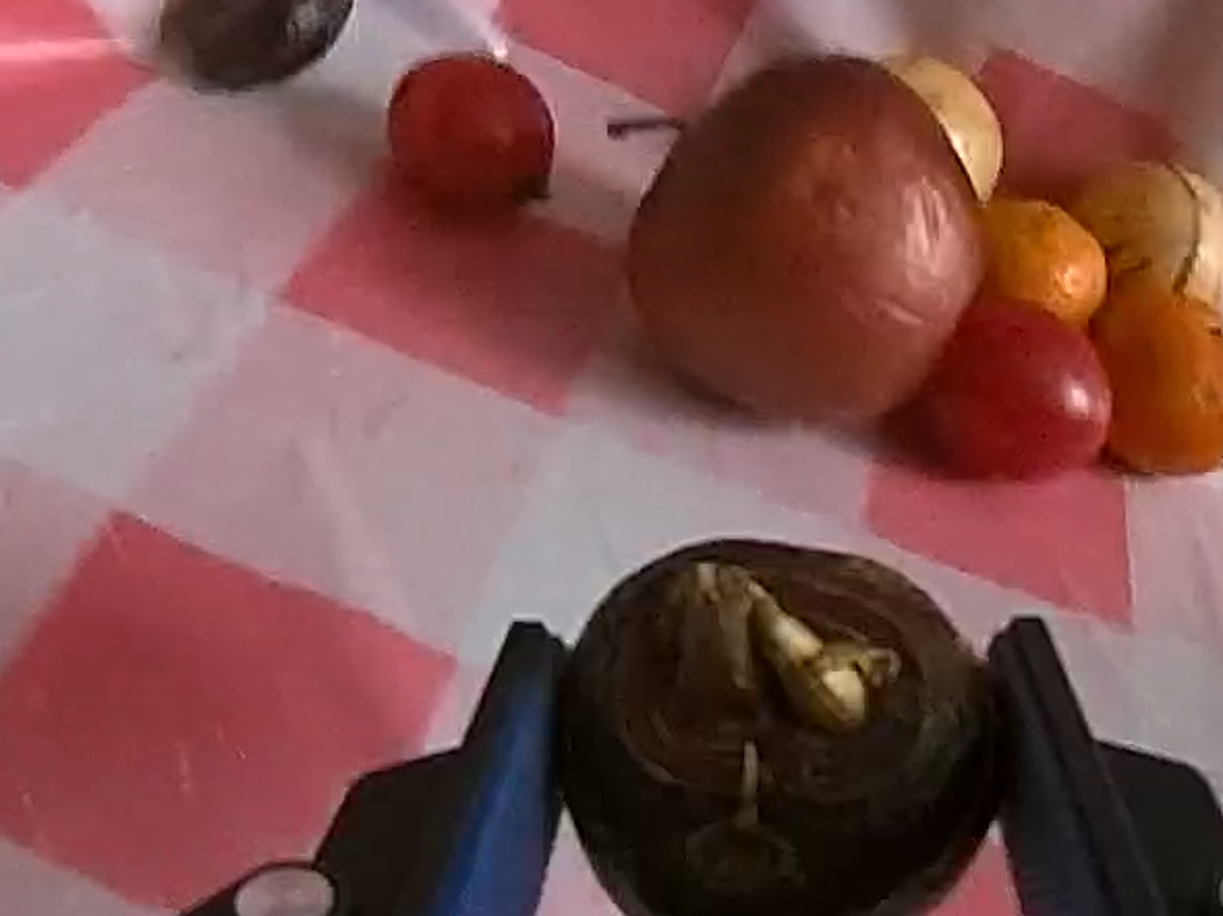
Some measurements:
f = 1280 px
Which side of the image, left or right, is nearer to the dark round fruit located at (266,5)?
left
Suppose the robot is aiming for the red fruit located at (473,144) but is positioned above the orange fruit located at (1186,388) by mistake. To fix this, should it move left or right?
left
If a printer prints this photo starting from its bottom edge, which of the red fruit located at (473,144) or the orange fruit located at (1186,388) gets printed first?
the orange fruit
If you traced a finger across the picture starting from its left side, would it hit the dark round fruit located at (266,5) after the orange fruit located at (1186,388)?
no
